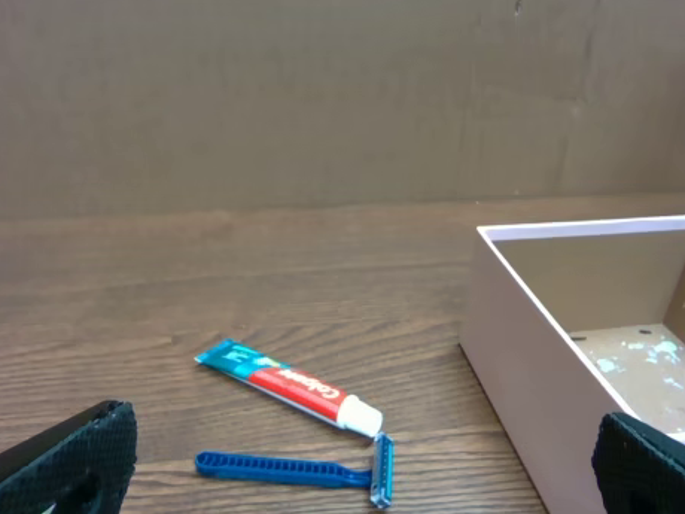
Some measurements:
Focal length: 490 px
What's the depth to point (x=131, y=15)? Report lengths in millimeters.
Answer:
It's roughly 496 mm from the lens.
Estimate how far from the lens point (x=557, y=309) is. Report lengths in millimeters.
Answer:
I'd say 376 mm.
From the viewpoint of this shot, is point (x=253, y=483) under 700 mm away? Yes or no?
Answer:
Yes.
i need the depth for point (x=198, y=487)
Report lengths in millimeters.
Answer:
Its depth is about 274 mm.
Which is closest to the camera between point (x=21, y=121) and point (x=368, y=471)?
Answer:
Looks like point (x=368, y=471).
